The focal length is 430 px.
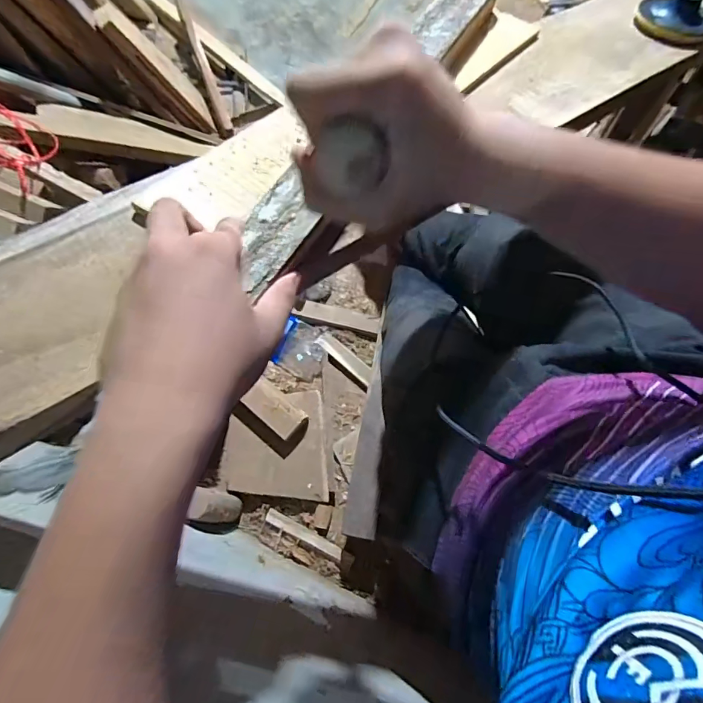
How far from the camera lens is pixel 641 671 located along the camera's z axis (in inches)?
5.61

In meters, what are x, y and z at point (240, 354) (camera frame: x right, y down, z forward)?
(-0.057, 0.001, 0.222)

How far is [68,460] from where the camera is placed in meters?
0.211

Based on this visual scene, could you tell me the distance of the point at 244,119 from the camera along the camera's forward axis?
1.338 meters

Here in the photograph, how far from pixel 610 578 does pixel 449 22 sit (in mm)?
480

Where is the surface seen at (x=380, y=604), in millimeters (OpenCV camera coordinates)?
(60, 514, 880)

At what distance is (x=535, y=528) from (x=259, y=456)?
767mm

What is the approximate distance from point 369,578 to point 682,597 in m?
0.846

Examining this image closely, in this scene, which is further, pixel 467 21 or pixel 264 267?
pixel 467 21

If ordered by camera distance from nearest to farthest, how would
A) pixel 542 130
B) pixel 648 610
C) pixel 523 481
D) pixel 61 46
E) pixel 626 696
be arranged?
pixel 626 696 < pixel 648 610 < pixel 542 130 < pixel 523 481 < pixel 61 46

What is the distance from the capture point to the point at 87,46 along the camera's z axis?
42.29 inches

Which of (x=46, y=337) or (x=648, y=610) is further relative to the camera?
(x=46, y=337)

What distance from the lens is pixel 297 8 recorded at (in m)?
1.524

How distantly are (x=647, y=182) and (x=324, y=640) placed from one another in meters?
0.557

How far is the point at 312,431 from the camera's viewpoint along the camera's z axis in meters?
1.014

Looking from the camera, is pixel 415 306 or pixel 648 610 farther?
pixel 415 306

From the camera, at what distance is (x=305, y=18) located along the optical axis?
151.2cm

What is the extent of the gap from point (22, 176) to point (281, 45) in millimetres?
1070

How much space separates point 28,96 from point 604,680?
4.576 feet

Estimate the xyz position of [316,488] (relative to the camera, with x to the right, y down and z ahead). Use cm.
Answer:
(-7.7, 30.4, 95.7)

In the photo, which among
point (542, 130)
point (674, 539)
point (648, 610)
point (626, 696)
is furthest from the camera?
point (542, 130)

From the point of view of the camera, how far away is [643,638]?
0.499 feet

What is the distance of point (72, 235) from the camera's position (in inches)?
12.25
